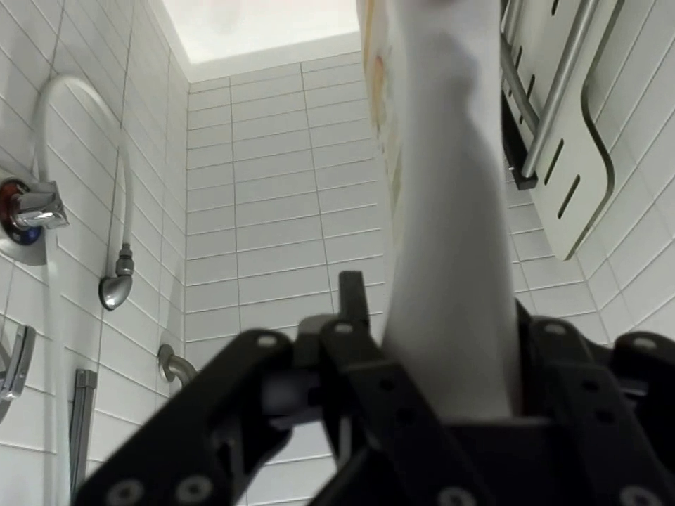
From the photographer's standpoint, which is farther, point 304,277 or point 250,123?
point 250,123

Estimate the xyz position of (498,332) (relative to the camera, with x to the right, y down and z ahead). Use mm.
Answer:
(39, 19, 126)

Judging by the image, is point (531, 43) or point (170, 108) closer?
point (531, 43)

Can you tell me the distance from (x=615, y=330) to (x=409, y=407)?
3.845ft

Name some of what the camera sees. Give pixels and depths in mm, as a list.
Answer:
- white slatted seat (580,150): 975 mm

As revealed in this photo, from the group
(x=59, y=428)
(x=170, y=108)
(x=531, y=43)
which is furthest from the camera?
(x=170, y=108)

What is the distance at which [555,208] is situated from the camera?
1.136m

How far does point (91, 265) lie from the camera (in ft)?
2.955

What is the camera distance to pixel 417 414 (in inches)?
3.50

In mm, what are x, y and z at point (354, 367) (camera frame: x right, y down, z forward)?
(3, 23, 105)

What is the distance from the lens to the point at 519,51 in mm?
1191

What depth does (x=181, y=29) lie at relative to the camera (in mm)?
1650

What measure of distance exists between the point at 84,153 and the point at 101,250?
0.600 ft

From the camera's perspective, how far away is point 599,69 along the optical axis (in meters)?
0.977

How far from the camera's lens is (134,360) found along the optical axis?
3.299 ft

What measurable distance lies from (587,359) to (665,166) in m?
0.873

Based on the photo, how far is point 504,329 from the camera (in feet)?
0.416

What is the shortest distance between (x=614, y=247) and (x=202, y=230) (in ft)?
3.315
